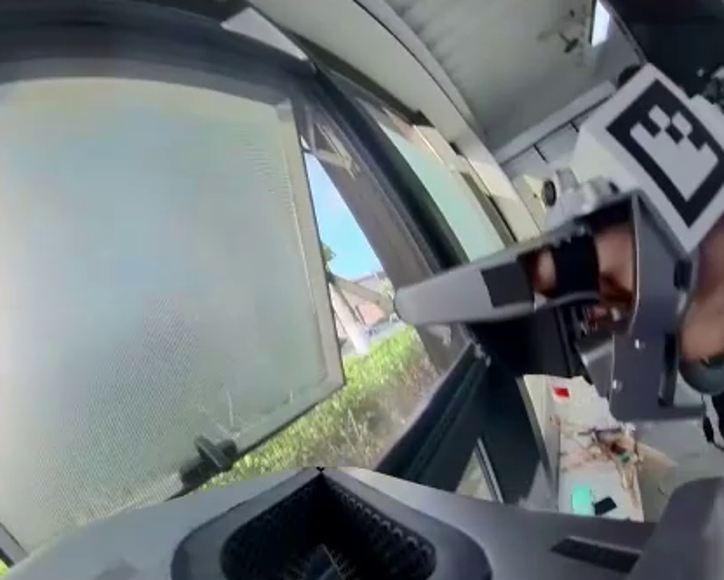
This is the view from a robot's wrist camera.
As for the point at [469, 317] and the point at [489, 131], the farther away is the point at [489, 131].
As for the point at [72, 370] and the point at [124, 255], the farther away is the point at [124, 255].
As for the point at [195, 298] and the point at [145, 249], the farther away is the point at [195, 298].
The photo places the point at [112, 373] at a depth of 275mm.
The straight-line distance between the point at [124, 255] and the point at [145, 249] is 36mm.
